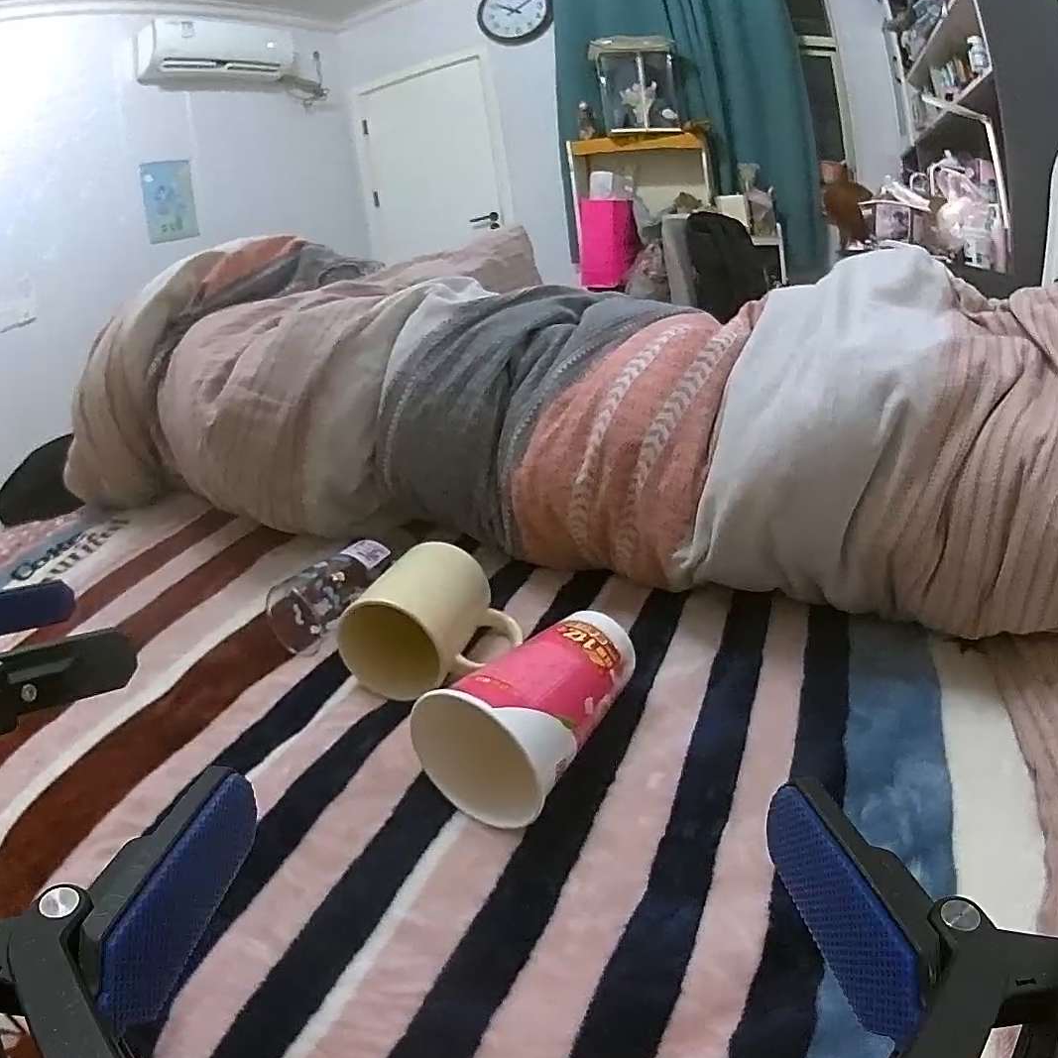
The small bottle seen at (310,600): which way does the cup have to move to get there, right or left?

left

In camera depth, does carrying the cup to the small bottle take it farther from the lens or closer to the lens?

farther

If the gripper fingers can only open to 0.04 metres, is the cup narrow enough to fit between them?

no

